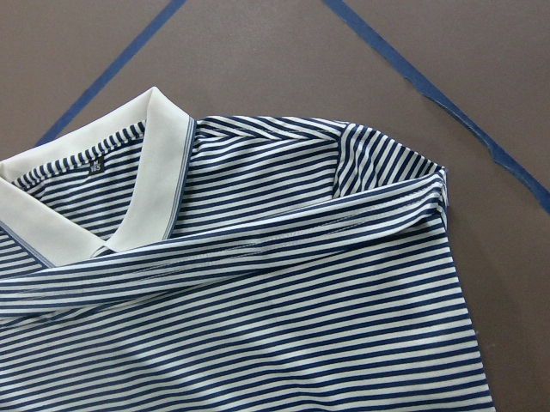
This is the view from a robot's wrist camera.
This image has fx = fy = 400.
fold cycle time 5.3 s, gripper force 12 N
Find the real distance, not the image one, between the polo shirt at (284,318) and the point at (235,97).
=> 16.9 cm
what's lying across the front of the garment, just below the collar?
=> One of its own striped sleeves is folded across the front below the collar.
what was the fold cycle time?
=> 5.3 s
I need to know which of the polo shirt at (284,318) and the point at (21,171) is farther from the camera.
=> the point at (21,171)
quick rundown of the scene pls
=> A striped collared shirt is laid out on a plain brownish-grey surface, with one sleeve folded across its front. Strips of blue tape run diagonally across the surface in the upper corners. Only part of the garment is in frame.
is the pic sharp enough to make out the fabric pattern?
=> Yes, it's sharp enough that the individual stripes are easy to make out.
